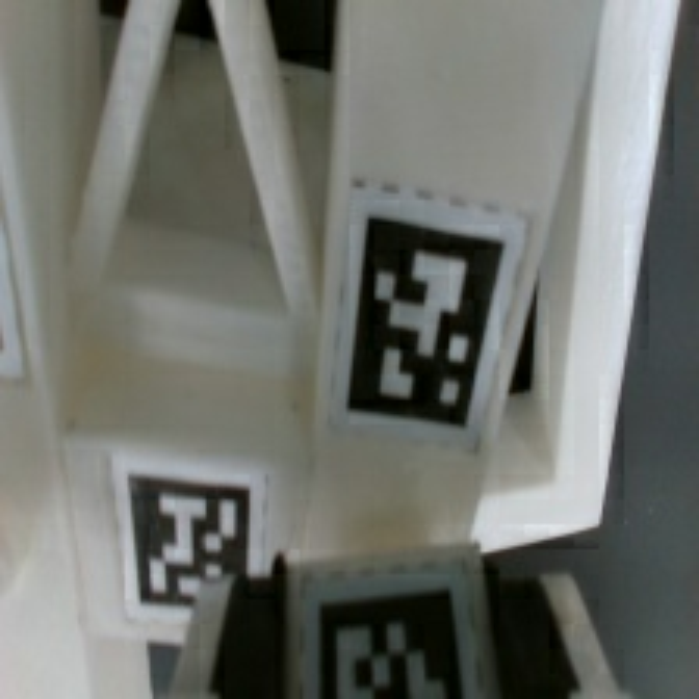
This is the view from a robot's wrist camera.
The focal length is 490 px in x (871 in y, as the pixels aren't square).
In camera coordinates, point <39, 251> has a depth of 7 cm.
The distance between the camera and point <522, 39> comes out to 6 cm.
The scene depth at point <67, 653> is 10 cm.
